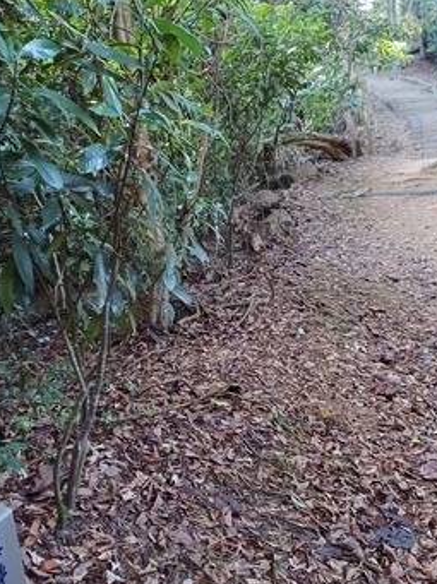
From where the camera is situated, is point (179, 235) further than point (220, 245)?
No

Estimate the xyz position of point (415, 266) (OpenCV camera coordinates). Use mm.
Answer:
(1760, -234, 5515)

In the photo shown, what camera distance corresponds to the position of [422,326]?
4.20 meters

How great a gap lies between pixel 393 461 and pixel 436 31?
2351 centimetres

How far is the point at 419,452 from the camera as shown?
2818mm

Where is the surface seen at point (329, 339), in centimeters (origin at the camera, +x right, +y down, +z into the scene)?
(68, 29, 379)

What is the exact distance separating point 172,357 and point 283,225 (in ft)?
10.2

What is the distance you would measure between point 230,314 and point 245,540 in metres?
1.92

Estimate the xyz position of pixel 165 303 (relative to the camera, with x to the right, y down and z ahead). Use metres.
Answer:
(-0.30, 0.07, 3.54)

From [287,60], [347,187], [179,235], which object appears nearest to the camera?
[179,235]

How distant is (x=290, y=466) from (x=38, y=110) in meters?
1.77

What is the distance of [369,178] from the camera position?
377 inches

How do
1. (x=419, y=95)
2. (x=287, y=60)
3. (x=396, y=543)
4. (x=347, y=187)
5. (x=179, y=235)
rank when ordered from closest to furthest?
(x=396, y=543) → (x=179, y=235) → (x=287, y=60) → (x=347, y=187) → (x=419, y=95)

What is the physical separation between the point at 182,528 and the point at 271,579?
1.08 ft

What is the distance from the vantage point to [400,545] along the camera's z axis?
226cm

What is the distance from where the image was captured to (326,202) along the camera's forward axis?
323 inches

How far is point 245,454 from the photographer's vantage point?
8.39ft

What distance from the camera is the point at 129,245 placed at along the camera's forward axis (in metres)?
2.16

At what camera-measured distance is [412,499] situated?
251 centimetres

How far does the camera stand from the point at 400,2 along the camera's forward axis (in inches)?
922

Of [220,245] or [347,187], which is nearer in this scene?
[220,245]

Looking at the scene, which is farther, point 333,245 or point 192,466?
point 333,245

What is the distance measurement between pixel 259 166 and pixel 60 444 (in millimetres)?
5759
